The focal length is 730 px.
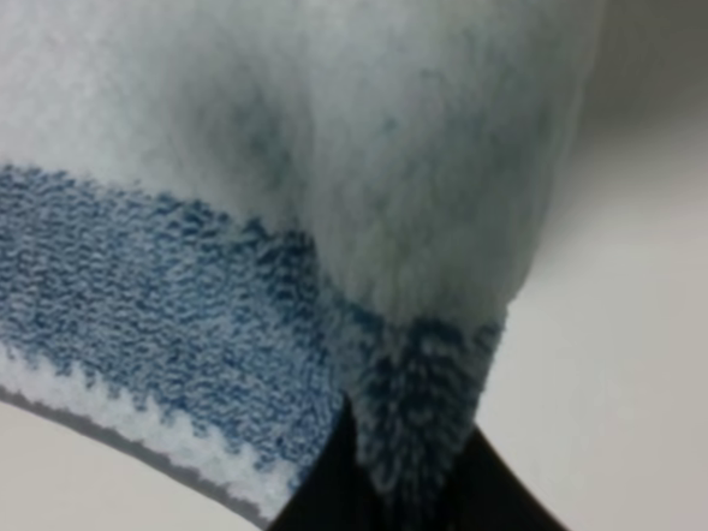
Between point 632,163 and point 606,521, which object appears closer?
point 632,163

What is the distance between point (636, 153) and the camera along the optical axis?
0.150m

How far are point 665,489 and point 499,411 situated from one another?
44mm

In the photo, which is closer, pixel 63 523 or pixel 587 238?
pixel 587 238

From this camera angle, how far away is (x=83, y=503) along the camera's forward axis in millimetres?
207

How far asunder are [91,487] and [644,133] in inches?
6.60

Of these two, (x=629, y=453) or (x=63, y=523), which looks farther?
(x=63, y=523)

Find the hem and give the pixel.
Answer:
(147, 458)

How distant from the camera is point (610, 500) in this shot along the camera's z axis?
18.0 cm

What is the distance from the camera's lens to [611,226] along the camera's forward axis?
0.511 ft

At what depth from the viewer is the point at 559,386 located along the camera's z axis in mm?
171

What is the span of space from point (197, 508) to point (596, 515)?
0.343 feet

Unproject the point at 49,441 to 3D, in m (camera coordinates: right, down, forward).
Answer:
(-0.083, 0.048, 0.202)

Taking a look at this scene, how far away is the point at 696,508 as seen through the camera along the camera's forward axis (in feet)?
0.582

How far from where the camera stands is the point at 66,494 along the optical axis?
0.207 metres

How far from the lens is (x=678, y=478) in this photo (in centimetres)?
17.5

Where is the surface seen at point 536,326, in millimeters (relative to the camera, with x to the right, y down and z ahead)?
(42, 14, 167)
